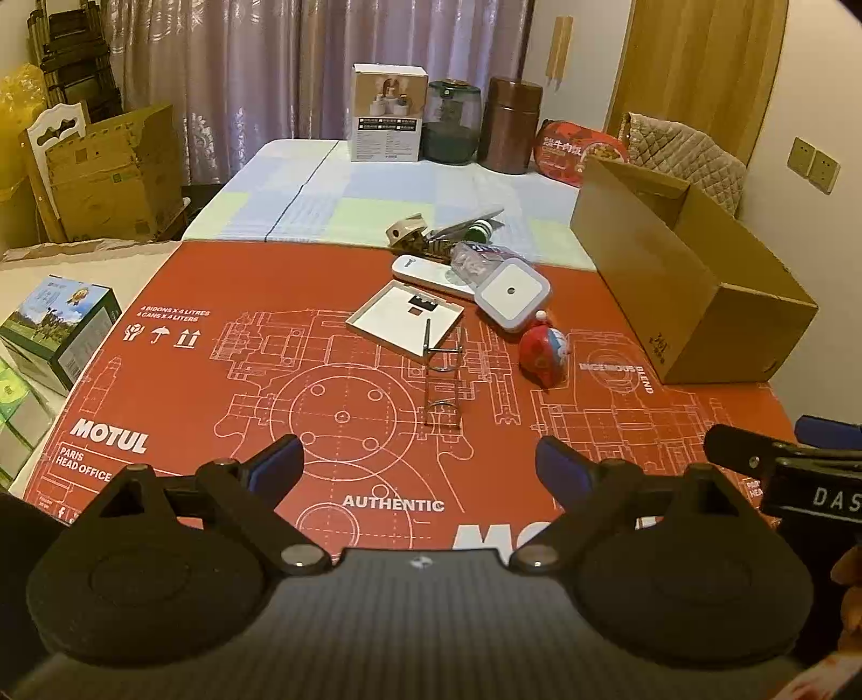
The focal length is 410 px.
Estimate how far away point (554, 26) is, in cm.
91.4
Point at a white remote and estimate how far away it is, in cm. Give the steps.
Location: (425, 272)
Edge pixels: (392, 263), (469, 287)
Apparent size = sqrt((469 - 392)^2 + (287 - 263)^2) = 81 px
Actual size: about 9.1 cm
Distance = focal length * actual size / apparent size = 410 * 9.1 / 81 = 46.1 cm
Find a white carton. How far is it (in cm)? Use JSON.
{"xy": [388, 112], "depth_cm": 65.0}
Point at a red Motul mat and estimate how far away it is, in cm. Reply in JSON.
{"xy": [269, 377], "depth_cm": 32.9}
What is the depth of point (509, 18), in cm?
115.9
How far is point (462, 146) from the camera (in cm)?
71.8
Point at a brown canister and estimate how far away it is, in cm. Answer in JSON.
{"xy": [511, 124], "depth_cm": 68.1}
